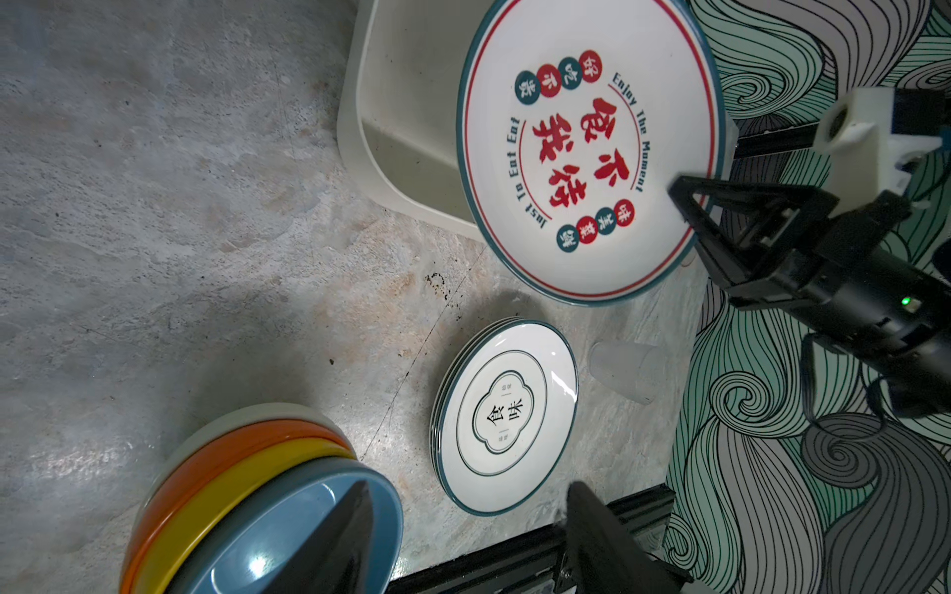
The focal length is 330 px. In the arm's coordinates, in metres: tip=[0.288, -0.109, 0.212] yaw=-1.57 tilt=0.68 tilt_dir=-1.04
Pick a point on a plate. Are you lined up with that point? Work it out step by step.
Plate: at (589, 106)
Where the gripper would land, going straight down: (312, 343)
Gap right in the image ≈ 0.156 m
Gap up in the image ≈ 0.156 m
Image right, in the arm's axes = (cos(yaw), sin(yaw)) = (cos(-1.57), sin(-1.57)) = (0.001, -1.000)
Image up, in the arm's axes = (-sin(yaw), cos(yaw)) = (1.000, 0.001)
Move = gap right × image right + gap up × image up = 0.156 × (0.001, -1.000) + 0.156 × (1.000, 0.001) = (0.156, -0.156) m
Goal = tip + move = (0.288, -0.109) + (0.156, -0.156) = (0.444, -0.265) m
Distance to move = √(0.156² + (-0.156)²) = 0.221 m
Lined up (within 0.02 m)? 0.221 ≥ 0.02, so no
